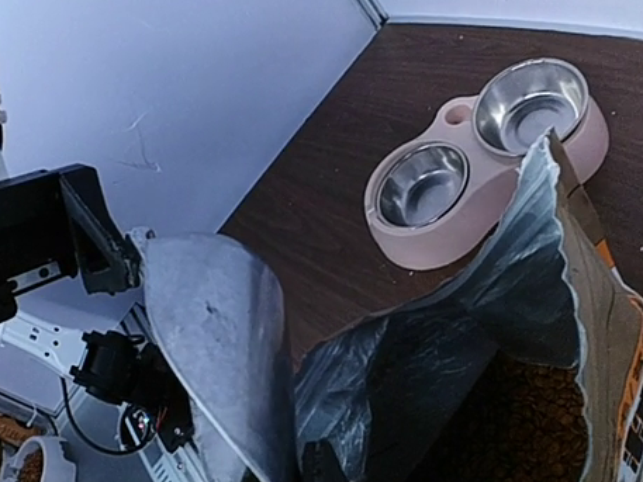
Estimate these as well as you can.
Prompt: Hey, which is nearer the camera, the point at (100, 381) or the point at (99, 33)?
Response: point at (100, 381)

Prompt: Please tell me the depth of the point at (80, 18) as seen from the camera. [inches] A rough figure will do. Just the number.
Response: 23

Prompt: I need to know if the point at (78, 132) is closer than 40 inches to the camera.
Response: Yes

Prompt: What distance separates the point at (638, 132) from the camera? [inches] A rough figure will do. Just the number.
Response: 17

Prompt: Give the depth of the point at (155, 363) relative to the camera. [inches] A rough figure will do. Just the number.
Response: 26

